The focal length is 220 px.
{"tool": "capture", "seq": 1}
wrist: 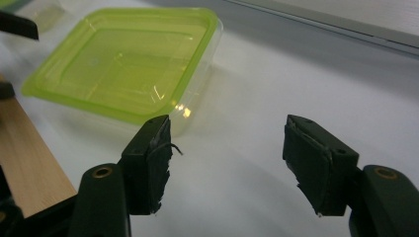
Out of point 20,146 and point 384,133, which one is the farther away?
point 20,146
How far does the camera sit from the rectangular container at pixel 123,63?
0.235 m
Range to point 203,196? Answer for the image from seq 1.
0.152 m
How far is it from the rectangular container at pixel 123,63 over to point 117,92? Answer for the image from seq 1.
0.037 m
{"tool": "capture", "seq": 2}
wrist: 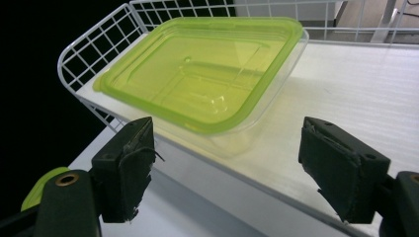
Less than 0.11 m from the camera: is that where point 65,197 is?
yes
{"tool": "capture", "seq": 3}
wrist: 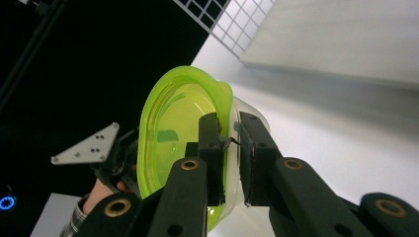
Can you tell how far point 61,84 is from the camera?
0.981 m
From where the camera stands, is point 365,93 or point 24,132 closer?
point 365,93
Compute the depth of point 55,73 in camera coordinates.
0.957 m
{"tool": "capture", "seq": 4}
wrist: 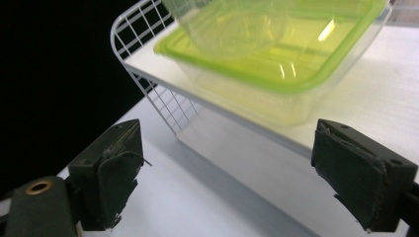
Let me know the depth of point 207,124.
0.441 m
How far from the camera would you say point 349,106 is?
0.151 m
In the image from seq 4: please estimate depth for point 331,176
0.086 m
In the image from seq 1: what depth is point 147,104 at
0.204 m
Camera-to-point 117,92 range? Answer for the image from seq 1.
0.220 m
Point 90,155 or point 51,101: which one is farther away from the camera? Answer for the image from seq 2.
point 51,101
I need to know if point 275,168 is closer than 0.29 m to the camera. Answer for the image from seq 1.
yes
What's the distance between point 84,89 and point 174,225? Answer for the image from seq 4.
0.881 m
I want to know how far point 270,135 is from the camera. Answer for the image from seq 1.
0.161 m
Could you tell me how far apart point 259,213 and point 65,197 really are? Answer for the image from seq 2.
0.288 m
